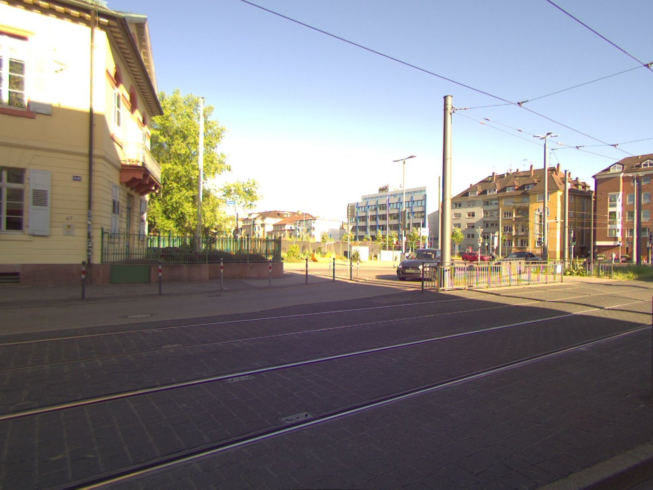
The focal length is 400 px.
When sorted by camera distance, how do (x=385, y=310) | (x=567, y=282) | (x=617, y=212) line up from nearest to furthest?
(x=385, y=310) < (x=567, y=282) < (x=617, y=212)

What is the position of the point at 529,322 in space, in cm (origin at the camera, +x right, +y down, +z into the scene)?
(383, 140, 754)

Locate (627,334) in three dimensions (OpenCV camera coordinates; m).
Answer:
(5.04, 1.44, 6.70)

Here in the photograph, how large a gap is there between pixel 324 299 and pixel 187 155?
46317 mm

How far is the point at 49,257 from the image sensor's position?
13.3 m

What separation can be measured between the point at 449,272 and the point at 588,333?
264 inches

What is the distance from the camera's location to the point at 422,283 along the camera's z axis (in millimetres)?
15257

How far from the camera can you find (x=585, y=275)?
2063cm

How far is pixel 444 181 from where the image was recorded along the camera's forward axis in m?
13.7

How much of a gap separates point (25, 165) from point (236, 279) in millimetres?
7665

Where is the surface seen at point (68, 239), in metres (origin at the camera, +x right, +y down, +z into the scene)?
(-8.67, -0.19, 13.52)

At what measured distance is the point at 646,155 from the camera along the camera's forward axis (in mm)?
78657

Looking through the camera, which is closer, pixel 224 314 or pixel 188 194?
pixel 224 314

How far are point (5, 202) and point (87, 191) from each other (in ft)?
16.0

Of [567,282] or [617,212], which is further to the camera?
[617,212]

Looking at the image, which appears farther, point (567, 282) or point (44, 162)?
point (567, 282)

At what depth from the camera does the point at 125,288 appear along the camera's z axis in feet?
40.8

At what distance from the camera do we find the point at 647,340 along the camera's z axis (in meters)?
6.20

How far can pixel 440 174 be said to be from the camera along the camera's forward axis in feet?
44.8

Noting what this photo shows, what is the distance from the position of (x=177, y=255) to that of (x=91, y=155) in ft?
14.7

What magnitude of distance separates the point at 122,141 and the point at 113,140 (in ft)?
2.19

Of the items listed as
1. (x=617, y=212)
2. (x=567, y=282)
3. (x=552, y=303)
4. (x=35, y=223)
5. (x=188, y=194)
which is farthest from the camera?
(x=617, y=212)

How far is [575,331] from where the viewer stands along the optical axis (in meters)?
6.79
